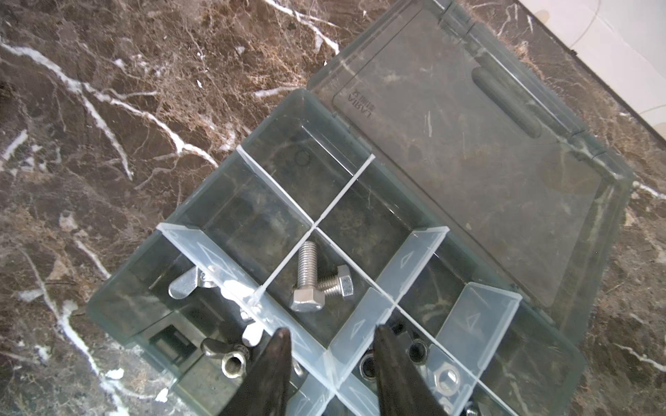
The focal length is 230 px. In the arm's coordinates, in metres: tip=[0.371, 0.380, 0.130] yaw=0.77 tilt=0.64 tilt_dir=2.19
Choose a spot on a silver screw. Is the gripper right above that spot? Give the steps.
Silver screw: pixel (338, 285)
Spot straight below the gripper: (319, 299)
Error right in the image ≈ 0.017 m
Error up in the image ≈ 0.006 m
Image right, in the arm's axes = (cos(yaw), sin(yaw)) = (cos(0.77), sin(0.77)) = (0.718, 0.696)
Image up, in the arm's axes = (-sin(yaw), cos(yaw)) = (-0.696, 0.718)
Move = error right × image right + error up × image up = 0.017 × (0.718, 0.696) + 0.006 × (-0.696, 0.718) = (0.008, 0.016) m
Target = tip + move = (0.371, 0.380) + (0.008, 0.016) = (0.379, 0.396) m
Length of the move = √(0.008² + 0.016²) = 0.018 m
Lined up (within 0.02 m)? 0.018 < 0.02, so yes
